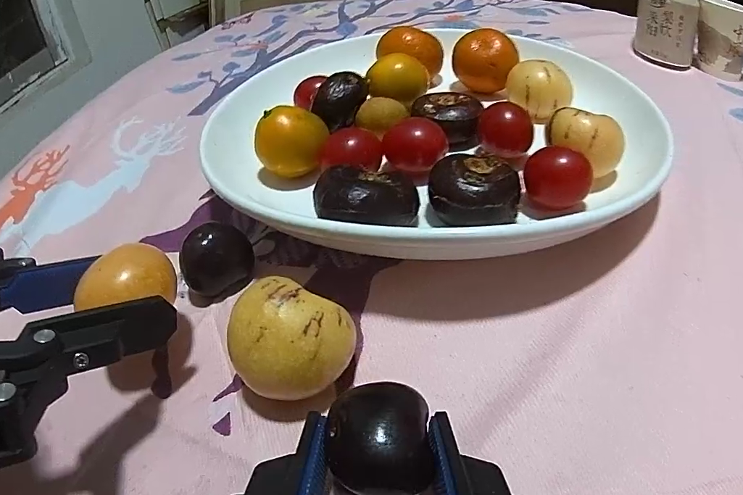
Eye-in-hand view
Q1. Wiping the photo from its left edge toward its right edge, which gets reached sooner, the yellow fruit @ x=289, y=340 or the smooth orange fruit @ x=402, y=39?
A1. The yellow fruit

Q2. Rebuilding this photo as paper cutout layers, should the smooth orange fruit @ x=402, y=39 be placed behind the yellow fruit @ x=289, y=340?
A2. Yes

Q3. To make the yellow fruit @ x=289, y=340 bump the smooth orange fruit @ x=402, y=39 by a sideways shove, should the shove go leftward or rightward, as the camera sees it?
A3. Rightward

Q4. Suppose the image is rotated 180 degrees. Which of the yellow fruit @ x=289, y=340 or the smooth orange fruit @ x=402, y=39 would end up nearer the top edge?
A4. The yellow fruit

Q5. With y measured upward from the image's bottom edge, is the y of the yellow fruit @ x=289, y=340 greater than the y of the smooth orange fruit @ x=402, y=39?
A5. No

